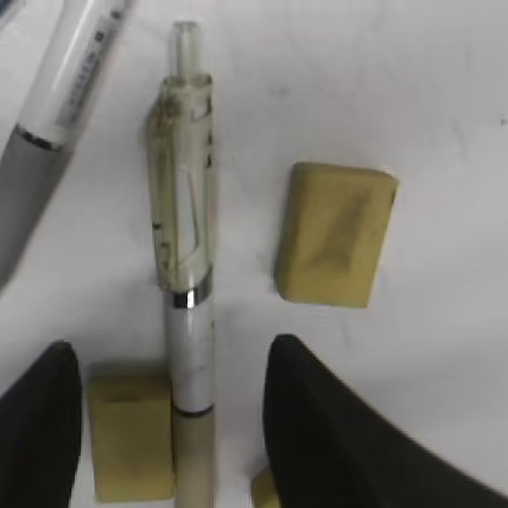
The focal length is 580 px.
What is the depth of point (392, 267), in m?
0.148
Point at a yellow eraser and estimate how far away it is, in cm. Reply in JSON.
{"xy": [340, 207], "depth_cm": 13.0}
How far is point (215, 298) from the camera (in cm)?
15.0
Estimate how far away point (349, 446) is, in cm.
8.0
